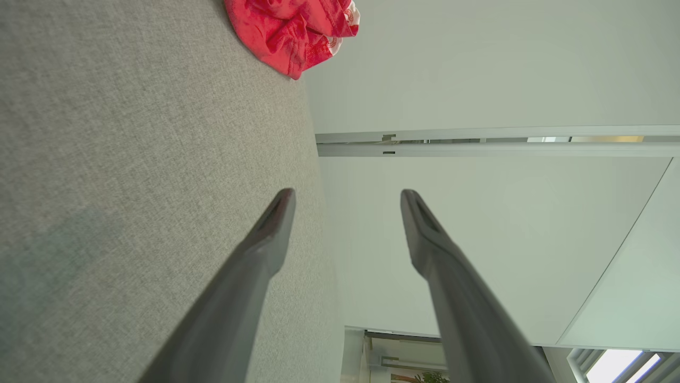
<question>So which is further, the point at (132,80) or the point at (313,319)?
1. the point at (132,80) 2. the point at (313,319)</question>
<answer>2.</answer>
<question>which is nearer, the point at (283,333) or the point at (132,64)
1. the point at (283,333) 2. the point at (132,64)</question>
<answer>2.</answer>
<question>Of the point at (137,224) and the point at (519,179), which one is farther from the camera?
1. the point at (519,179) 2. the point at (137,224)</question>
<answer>1.</answer>
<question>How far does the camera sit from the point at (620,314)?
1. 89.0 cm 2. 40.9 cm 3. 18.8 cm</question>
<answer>1.</answer>
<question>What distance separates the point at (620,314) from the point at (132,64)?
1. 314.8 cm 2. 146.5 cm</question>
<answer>2.</answer>
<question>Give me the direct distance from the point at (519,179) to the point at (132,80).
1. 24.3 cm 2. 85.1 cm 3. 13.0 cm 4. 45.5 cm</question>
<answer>2.</answer>
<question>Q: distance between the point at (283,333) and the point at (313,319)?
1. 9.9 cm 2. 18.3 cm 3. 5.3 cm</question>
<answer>1.</answer>
